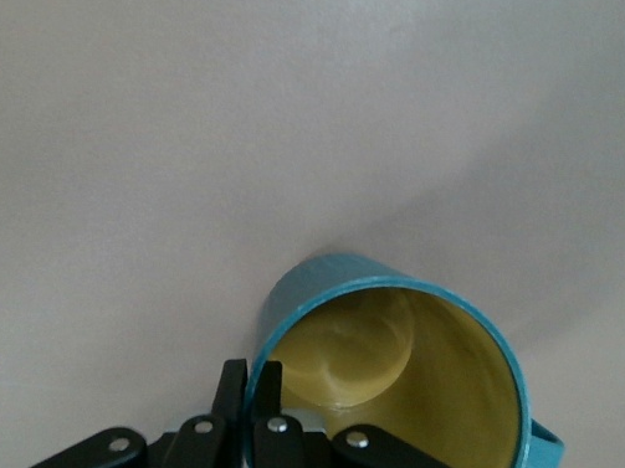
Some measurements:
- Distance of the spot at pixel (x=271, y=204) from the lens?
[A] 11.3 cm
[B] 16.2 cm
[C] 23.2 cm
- [C]
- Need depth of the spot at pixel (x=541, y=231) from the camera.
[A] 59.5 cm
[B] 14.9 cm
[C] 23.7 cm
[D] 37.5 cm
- [C]
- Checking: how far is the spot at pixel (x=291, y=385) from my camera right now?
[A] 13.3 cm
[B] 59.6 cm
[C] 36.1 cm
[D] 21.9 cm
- [D]
